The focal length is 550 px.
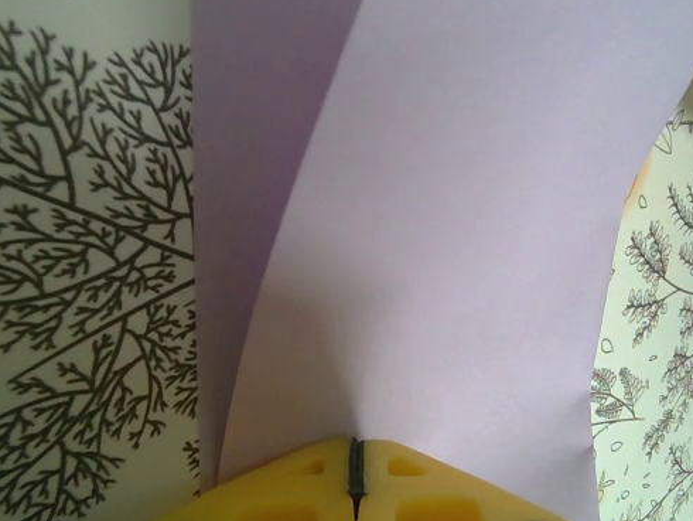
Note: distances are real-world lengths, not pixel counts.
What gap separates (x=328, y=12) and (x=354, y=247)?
3.3cm

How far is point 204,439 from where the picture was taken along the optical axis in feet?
0.250

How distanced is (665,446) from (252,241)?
0.556 ft

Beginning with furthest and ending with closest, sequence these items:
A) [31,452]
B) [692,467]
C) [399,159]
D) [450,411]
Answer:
[692,467]
[450,411]
[399,159]
[31,452]

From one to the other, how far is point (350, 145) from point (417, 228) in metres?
0.019

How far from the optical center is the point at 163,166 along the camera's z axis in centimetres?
6.5

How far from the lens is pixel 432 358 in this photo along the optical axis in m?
0.099

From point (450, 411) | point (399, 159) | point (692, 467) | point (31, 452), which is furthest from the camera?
point (692, 467)

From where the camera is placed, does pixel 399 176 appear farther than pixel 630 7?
No

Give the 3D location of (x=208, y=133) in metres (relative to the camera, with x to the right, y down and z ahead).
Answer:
(-0.017, -0.016, 0.068)

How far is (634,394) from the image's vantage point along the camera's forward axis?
0.510 feet

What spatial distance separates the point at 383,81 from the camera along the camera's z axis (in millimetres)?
80

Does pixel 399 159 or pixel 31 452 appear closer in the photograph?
pixel 31 452

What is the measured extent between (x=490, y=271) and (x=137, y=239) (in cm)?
6.5

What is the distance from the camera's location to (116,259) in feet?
0.211

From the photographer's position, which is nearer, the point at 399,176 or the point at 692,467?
the point at 399,176

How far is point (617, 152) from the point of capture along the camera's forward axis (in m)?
0.121

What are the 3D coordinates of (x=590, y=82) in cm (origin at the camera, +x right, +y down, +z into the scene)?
(4.8, -3.5, 10.9)

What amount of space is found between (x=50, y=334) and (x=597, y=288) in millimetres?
115

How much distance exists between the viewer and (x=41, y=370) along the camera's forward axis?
0.203 ft

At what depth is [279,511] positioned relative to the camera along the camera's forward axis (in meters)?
0.072

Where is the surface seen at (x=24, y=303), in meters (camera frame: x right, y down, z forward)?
(-0.035, 0.005, 0.059)
